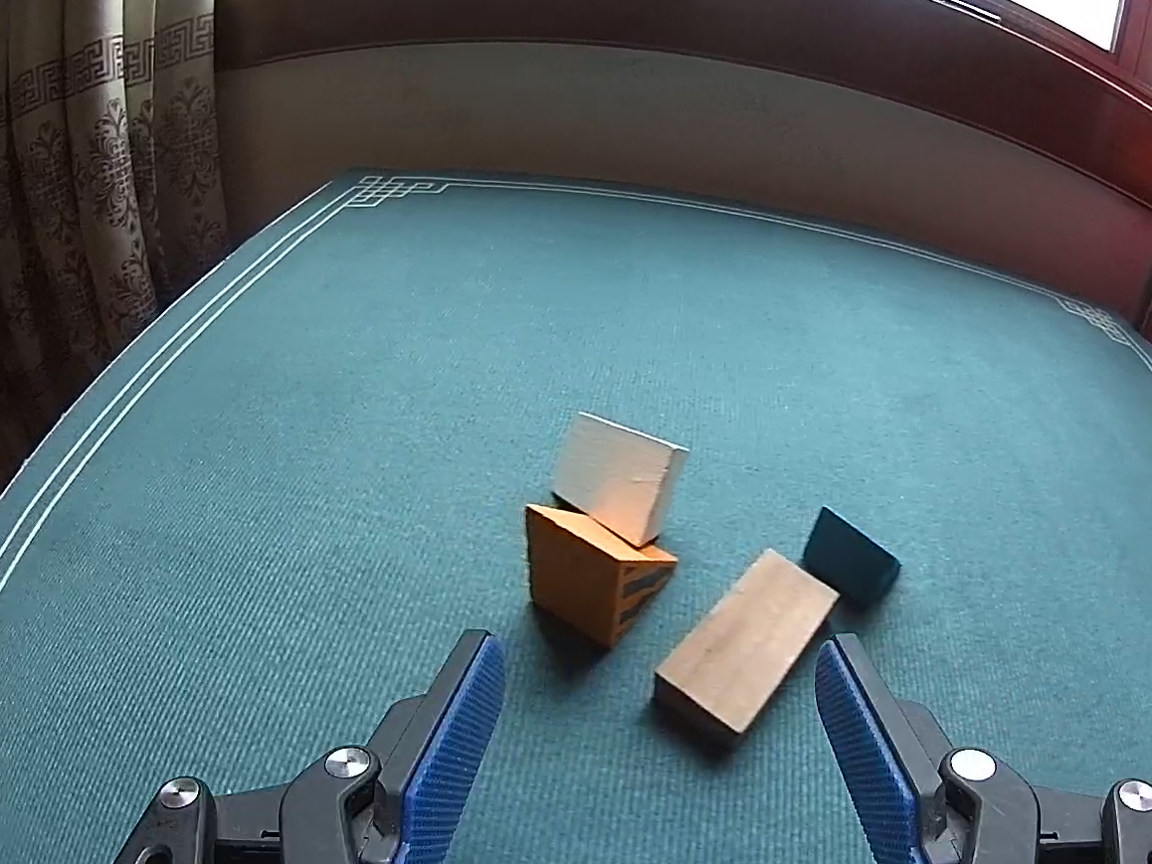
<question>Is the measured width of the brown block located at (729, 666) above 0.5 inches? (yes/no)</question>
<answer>Yes.</answer>
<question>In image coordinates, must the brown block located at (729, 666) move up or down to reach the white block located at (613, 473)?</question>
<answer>Up.</answer>
